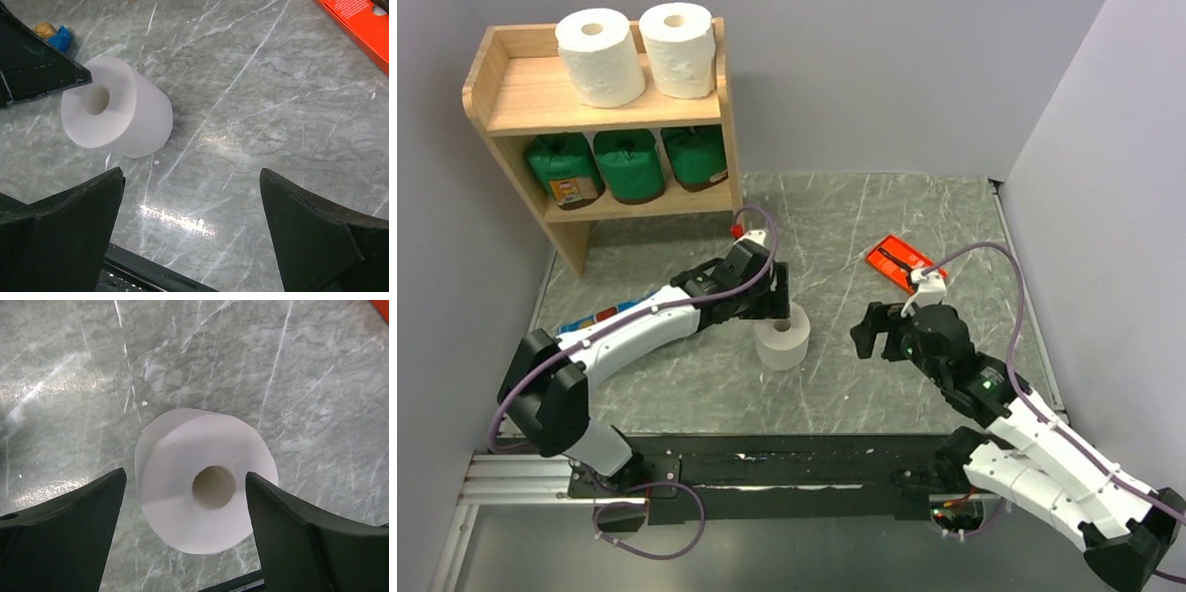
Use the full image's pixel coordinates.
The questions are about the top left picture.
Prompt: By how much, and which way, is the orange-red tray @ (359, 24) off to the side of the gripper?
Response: right 0.198 m

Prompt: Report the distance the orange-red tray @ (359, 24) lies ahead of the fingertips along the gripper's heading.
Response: approximately 0.215 m

